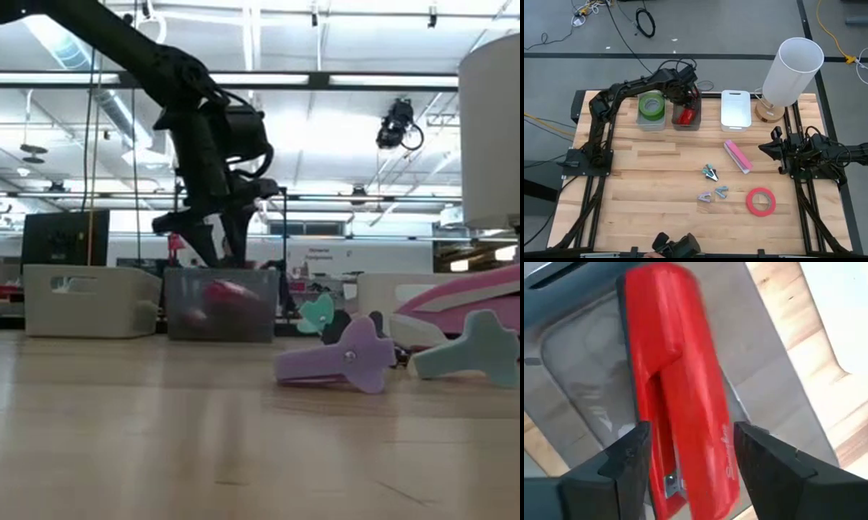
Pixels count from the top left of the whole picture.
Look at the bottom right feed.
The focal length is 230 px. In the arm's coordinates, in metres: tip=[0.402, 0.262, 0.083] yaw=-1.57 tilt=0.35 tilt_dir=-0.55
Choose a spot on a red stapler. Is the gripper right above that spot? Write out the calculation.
Red stapler: pixel (682, 391)
Spot straight below the gripper: (679, 421)
Offset right in the picture ~ 0.002 m
Offset up in the picture ~ 0.018 m
Picture right, in the arm's axes = (cos(yaw), sin(yaw)) = (cos(-1.57), sin(-1.57)) = (0.001, -1.000)
Picture up, in the arm's axes = (-sin(yaw), cos(yaw)) = (1.000, 0.001)
Move = offset right * picture right + offset up * picture up = 0.002 * (0.001, -1.000) + 0.018 * (1.000, 0.001) = (0.018, -0.002) m
Target = tip + move = (0.402, 0.262) + (0.018, -0.002) = (0.420, 0.260) m
Length of the move = sqrt(0.018**2 + (-0.002)**2) = 0.018 m
Lined up (within 0.02 m)? 0.018 < 0.02, so yes
